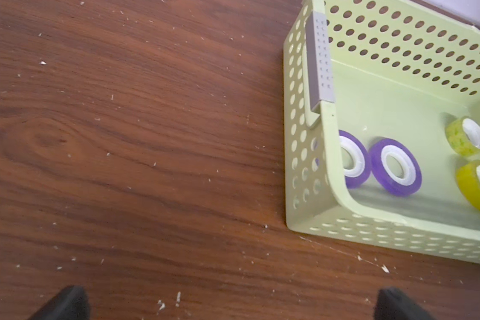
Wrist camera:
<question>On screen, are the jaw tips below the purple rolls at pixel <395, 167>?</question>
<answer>yes</answer>
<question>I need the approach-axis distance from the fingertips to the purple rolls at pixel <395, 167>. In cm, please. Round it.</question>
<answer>18 centimetres</answer>
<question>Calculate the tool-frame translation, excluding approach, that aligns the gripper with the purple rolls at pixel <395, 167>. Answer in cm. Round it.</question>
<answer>16 centimetres right / 8 centimetres down</answer>
